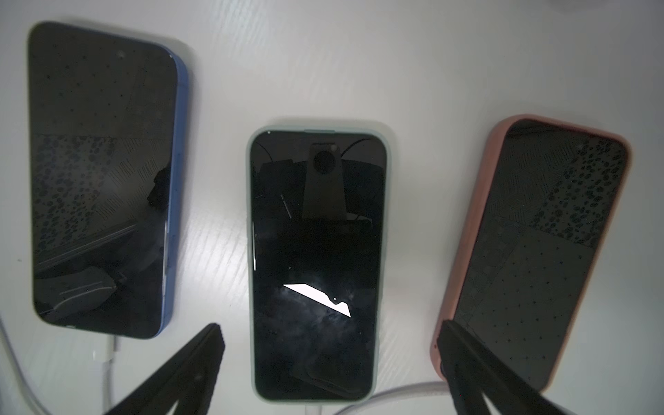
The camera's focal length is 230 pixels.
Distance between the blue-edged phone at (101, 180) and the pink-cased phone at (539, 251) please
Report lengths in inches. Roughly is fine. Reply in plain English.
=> Measured point to point, the blue-edged phone at (101, 180) and the pink-cased phone at (539, 251) are 9 inches apart.
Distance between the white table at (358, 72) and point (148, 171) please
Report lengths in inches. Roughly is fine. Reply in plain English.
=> Measured point to point, the white table at (358, 72) and point (148, 171) are 5 inches apart.
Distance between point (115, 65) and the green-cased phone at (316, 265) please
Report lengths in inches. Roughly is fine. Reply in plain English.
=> Measured point to point, point (115, 65) and the green-cased phone at (316, 265) are 5 inches apart.
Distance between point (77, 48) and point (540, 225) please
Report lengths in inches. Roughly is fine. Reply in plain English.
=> Measured point to point, point (77, 48) and point (540, 225) are 10 inches apart.
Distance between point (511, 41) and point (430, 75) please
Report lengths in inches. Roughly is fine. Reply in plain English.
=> Measured point to point, point (511, 41) and point (430, 75) are 2 inches apart.
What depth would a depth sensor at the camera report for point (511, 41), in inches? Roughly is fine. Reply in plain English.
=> Relative to the camera, point (511, 41) sits at a depth of 5 inches.
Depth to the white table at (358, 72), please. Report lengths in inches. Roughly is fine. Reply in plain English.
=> The camera sees the white table at (358, 72) at a depth of 5 inches.
